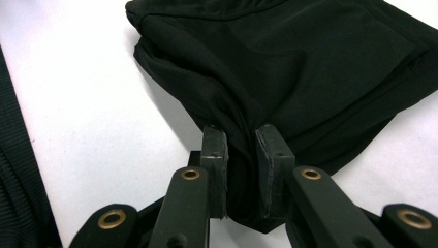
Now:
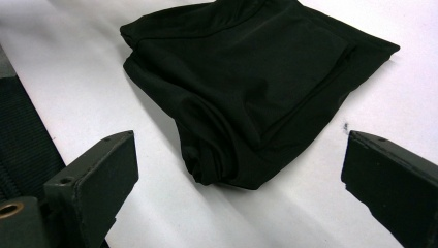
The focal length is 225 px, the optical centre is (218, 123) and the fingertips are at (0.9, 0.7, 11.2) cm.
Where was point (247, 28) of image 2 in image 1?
[281, 16]
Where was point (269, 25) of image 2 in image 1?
[310, 14]
